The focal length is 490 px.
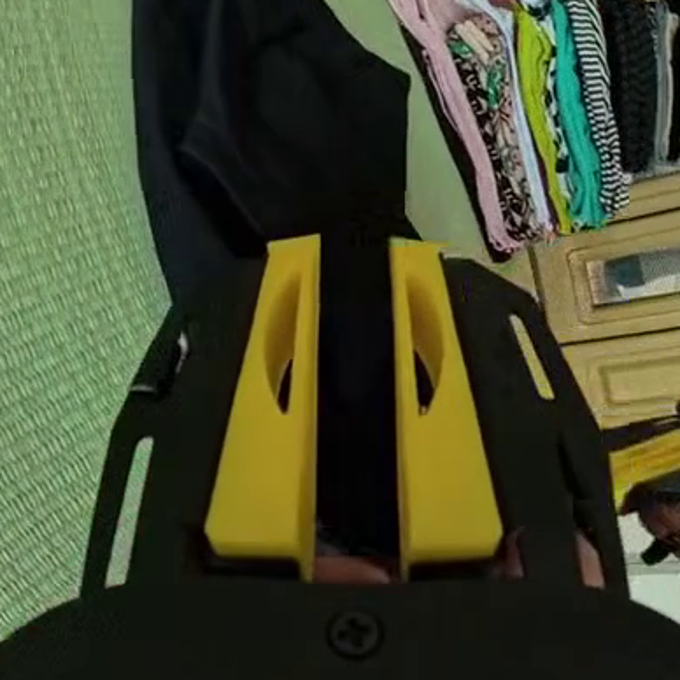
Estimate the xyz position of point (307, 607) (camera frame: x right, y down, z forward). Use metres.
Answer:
(-0.004, 0.032, 0.055)

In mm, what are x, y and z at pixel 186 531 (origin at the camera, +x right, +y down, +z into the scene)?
(-22, 28, 68)

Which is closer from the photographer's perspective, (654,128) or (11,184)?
(11,184)

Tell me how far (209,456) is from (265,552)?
0.018 m

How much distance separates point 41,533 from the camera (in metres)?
0.192

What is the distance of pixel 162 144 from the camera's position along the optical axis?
0.258 m

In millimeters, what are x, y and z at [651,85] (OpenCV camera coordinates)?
(692, -540, 859)

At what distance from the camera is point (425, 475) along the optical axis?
0.243 feet

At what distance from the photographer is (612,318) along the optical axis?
58.71 inches

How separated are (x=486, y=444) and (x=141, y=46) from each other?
11.77 inches

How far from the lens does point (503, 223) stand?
27.02 inches

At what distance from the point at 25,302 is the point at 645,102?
117.4cm

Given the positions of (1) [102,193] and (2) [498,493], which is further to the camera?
(1) [102,193]

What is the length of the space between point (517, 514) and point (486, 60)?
0.688 metres

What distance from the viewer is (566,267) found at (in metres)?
1.493

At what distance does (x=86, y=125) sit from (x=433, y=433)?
24.8 cm

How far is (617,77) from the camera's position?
87.1 centimetres

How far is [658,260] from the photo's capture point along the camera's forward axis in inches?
54.03

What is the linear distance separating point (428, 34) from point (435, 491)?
27.19 inches

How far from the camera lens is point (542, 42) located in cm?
56.2

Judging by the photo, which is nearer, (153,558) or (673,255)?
(153,558)

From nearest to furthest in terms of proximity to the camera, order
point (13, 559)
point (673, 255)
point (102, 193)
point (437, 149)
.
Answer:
point (13, 559)
point (102, 193)
point (437, 149)
point (673, 255)

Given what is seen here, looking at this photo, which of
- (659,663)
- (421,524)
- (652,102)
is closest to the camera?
(659,663)
